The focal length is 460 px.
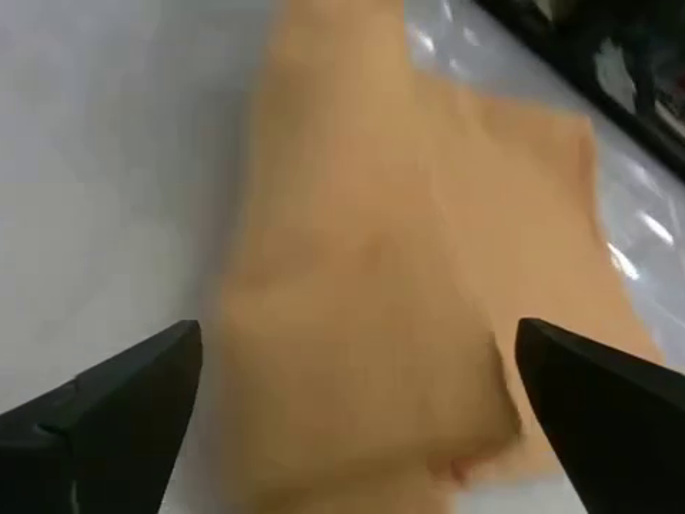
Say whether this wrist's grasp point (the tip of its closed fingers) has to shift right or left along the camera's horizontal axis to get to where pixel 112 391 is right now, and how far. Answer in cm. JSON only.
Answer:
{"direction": "left", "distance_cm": 3.8}

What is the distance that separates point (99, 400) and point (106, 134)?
0.423 ft

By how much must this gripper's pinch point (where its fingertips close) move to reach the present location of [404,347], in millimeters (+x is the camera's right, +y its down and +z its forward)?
(13, 7, 23)

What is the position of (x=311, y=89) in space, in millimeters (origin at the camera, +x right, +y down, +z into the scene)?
(-11, -60, 166)

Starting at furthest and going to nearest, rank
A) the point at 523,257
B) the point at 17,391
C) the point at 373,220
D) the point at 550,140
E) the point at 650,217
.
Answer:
the point at 650,217, the point at 550,140, the point at 523,257, the point at 373,220, the point at 17,391

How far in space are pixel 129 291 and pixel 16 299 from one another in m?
0.030

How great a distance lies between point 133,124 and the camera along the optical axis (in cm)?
17.0

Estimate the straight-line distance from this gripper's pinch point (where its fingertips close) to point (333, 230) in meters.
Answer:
0.044

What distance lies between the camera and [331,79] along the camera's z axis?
0.547ft

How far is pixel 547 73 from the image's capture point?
440 mm

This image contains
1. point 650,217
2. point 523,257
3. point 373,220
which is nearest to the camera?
point 373,220

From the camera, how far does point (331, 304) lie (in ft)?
0.444

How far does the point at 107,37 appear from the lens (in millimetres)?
183

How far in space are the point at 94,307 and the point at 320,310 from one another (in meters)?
0.067

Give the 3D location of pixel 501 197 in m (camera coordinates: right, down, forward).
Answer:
(0.090, -0.034, 0.268)

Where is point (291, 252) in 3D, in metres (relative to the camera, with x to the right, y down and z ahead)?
(-0.016, -0.002, 0.141)

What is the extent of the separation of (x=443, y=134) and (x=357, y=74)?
11.3 cm

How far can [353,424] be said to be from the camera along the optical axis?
0.408 feet

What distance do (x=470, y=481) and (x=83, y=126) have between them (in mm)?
191

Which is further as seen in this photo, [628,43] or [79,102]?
[628,43]

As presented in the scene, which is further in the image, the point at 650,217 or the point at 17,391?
the point at 650,217

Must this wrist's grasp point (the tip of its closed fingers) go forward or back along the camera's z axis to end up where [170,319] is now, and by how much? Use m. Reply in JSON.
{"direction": "forward", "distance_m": 0.034}

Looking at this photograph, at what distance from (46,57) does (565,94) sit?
42.3 centimetres

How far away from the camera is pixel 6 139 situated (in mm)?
141

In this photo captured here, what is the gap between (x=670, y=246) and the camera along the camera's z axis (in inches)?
15.60

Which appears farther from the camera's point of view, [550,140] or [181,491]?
[550,140]

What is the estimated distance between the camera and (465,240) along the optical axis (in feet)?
0.768
